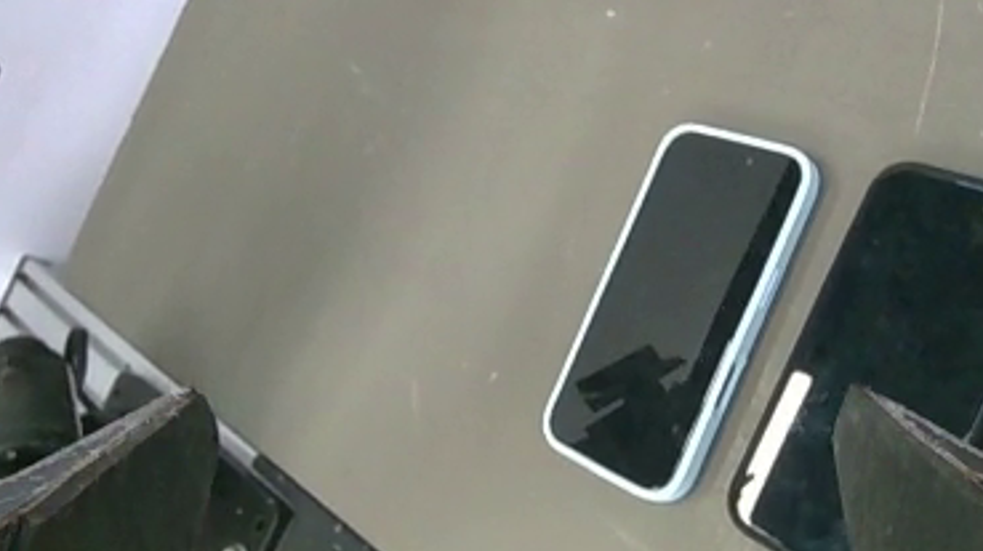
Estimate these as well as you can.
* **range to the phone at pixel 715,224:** 43 centimeters.
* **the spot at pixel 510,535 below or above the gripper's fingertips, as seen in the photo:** Below.
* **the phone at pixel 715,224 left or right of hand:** Right.
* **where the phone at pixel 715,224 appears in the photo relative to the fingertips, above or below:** Above.
